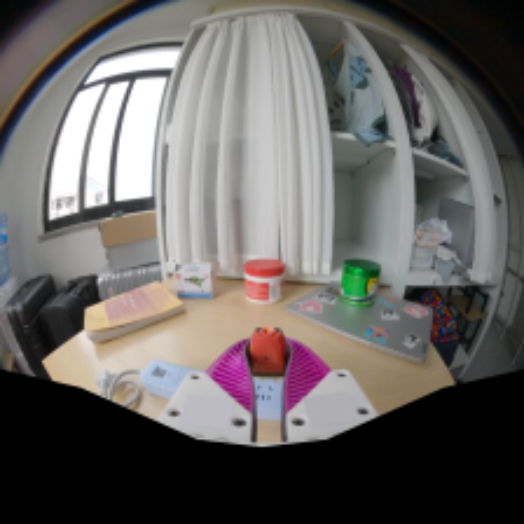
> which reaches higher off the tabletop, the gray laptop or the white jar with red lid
The white jar with red lid.
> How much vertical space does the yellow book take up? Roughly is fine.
3 cm.
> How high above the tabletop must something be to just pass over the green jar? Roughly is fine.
10 cm.
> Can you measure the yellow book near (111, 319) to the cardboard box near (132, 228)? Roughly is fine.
57 cm.
